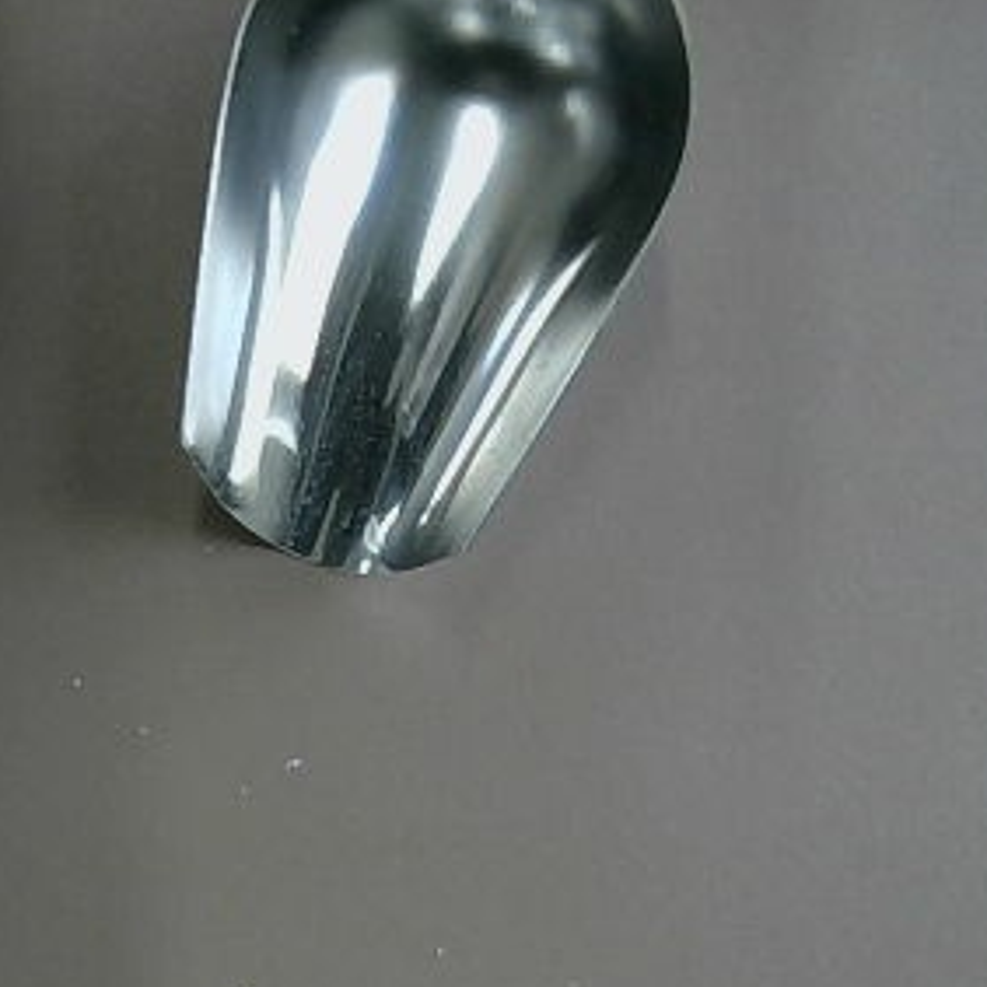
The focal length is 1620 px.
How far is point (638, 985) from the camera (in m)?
0.370
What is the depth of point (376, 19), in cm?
34.5
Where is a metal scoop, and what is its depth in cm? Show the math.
Position in the image: (456, 82)
Opposite edges: (216, 170), (640, 244)
Size in the image = √((640 - 216)² + (244 - 170)²) = 430 px
Real size ≈ 9.1 cm
Distance from the camera = focal length · real size / size in the image = 1620 · 9.1 / 430 = 34.3 cm
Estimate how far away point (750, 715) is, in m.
0.371
